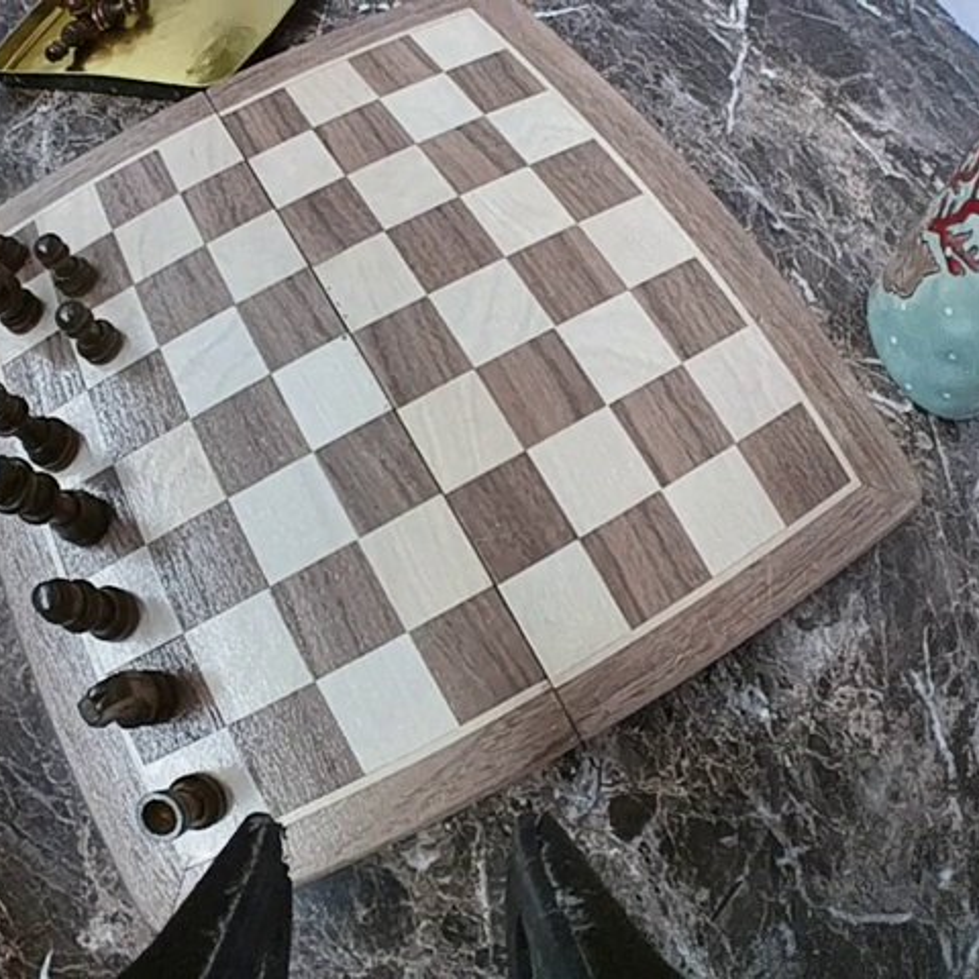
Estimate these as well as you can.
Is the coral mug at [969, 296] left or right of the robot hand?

right

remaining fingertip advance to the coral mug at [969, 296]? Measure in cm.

approximately 12.0 cm

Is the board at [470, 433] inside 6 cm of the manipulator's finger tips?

no

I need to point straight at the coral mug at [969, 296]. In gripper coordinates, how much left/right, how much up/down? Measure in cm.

right: 18.9 cm, up: 7.2 cm

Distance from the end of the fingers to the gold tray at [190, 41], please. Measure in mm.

approximately 370 mm

